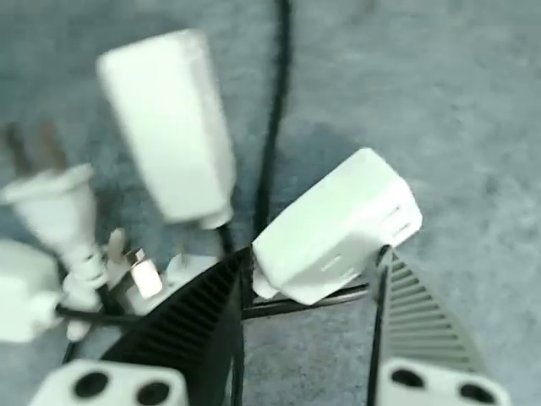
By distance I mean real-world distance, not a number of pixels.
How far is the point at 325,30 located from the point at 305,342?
116 mm

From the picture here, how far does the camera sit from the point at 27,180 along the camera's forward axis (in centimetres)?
10.6

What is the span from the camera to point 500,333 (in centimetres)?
15.1

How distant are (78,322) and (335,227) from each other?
102 mm

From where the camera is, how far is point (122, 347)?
0.279 ft

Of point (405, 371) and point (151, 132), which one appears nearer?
point (405, 371)

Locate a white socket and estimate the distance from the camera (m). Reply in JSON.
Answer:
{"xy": [334, 228], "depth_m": 0.103}

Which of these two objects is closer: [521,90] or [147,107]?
[147,107]

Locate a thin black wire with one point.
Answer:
(283, 305)

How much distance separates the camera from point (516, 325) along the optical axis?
149 mm

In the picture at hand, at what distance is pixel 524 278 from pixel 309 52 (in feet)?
0.369

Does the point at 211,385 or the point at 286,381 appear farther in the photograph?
the point at 286,381

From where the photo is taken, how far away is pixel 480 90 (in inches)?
4.56

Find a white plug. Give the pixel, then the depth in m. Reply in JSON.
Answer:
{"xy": [51, 186], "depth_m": 0.103}

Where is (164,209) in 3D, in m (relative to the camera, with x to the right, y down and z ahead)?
(-0.029, 0.002, 0.106)

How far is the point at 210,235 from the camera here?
140mm

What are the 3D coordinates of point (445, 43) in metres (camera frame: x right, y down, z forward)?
(0.051, -0.046, 0.112)

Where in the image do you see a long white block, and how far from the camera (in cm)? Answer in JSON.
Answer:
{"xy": [169, 126], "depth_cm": 9.6}

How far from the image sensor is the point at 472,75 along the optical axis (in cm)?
11.4

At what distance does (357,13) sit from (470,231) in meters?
0.082

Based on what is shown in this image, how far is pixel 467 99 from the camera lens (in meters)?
0.117
